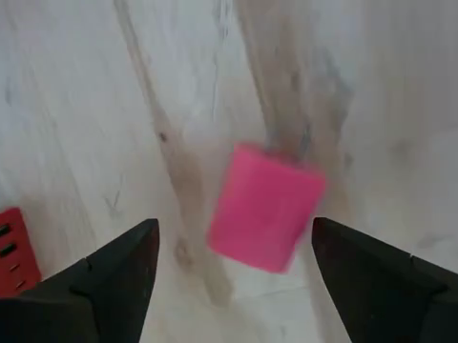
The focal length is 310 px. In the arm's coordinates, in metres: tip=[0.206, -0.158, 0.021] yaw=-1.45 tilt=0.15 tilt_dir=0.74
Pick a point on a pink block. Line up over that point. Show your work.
Pink block: at (263, 206)
Where the gripper would land: (234, 216)
Gap right in the image ≈ 0.012 m
Gap up in the image ≈ 0.005 m
Image right, in the arm's axes = (cos(yaw), sin(yaw)) = (cos(-1.45), sin(-1.45)) = (0.121, -0.993)
Image up, in the arm's axes = (-sin(yaw), cos(yaw)) = (0.993, 0.121)
Move = gap right × image right + gap up × image up = 0.012 × (0.121, -0.993) + 0.005 × (0.993, 0.121) = (0.006, -0.011) m
Target = tip + move = (0.206, -0.158) + (0.006, -0.011) = (0.212, -0.169) m
Distance to move = √(0.006² + (-0.011)²) = 0.013 m
Lined up before the move (within 0.02 m)? 0.013 < 0.02, so yes
